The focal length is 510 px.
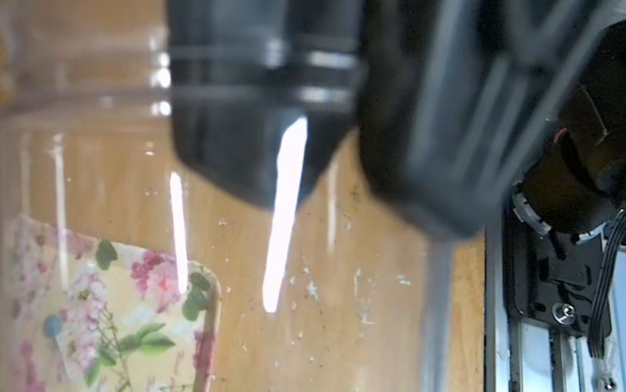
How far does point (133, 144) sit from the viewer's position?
5.4cm

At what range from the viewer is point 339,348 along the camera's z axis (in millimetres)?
62

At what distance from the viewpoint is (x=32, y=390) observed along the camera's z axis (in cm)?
5.6

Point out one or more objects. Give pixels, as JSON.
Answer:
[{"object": "clear jar", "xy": [206, 295]}]

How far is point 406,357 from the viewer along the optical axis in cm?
6.8

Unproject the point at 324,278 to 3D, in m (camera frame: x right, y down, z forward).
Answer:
(0.001, 0.009, 0.061)

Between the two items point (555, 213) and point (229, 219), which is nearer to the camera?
point (229, 219)

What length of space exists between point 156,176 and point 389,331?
3.4 centimetres

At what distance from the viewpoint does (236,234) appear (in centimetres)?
5.7

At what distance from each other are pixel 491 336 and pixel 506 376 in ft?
0.089

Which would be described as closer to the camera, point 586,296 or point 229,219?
point 229,219

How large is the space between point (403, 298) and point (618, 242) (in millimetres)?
393

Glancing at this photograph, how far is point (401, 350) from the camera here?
2.66 inches

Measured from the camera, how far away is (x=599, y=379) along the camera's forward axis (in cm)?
41.1

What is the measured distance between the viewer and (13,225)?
59 millimetres

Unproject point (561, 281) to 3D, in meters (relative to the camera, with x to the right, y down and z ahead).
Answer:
(0.176, 0.060, 0.430)

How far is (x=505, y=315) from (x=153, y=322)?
0.399 meters
